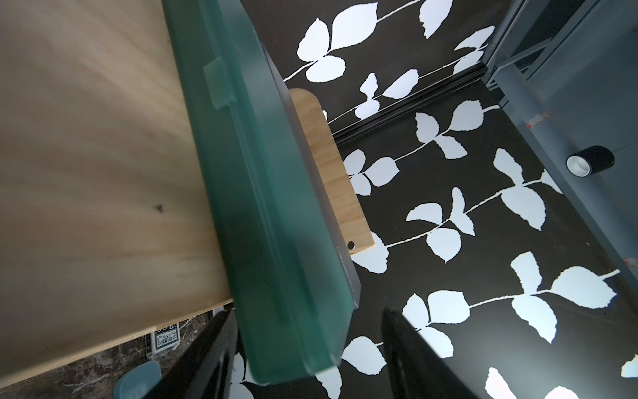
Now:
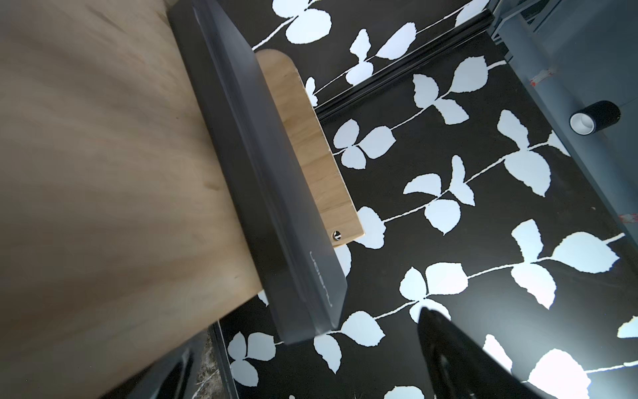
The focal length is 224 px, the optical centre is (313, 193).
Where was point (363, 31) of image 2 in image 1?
[372, 74]
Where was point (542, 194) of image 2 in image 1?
[538, 227]
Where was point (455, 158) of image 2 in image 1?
[454, 189]
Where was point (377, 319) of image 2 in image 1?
[379, 346]
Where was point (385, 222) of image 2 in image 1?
[388, 248]
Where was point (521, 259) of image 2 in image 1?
[521, 291]
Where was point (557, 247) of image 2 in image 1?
[555, 280]
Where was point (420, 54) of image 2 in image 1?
[421, 95]
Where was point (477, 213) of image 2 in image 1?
[476, 243]
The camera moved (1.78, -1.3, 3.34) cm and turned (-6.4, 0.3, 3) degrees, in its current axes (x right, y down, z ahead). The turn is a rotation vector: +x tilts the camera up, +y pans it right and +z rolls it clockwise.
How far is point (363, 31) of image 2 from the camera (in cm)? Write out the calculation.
In image 1: (372, 74)
Lens distortion: small, but non-square pixels can throw off triangulation
Depth ≈ 45.6 cm
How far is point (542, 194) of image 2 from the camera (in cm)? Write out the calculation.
In image 1: (538, 227)
Lens distortion: small
Without the rotation = (538, 227) rotated by (6.4, -0.3, -3) degrees = (535, 190)
Parallax in x = 535 − 542 = -7 px, too small to triangulate
Depth ≈ 50.0 cm
